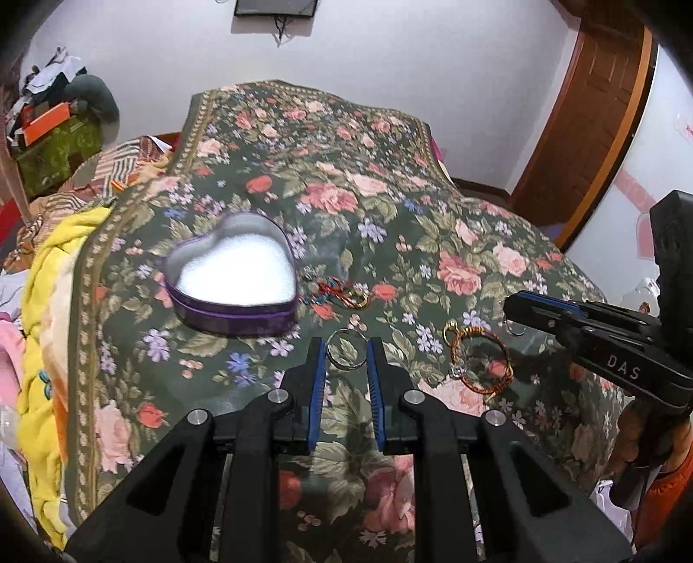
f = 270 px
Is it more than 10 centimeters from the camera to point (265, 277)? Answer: Yes.
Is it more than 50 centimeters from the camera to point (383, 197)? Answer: No.
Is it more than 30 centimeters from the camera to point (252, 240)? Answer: No.
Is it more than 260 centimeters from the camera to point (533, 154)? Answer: No.
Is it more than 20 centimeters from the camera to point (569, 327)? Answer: No.
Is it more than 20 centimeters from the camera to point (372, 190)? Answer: Yes.
